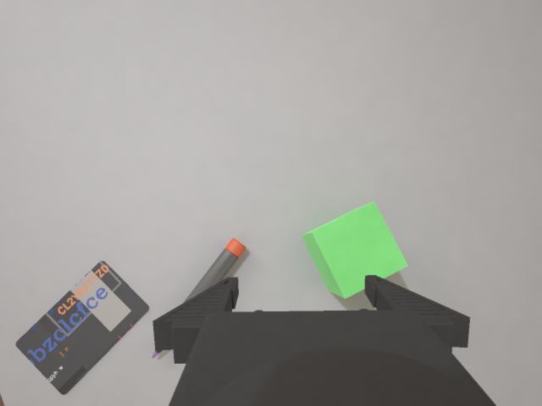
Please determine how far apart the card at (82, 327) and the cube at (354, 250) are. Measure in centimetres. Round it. 21
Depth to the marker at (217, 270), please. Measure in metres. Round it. 0.25
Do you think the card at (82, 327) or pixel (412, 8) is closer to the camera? card at (82, 327)
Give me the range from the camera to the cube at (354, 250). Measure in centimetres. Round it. 23
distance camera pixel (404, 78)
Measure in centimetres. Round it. 30
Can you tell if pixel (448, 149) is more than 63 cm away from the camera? No.
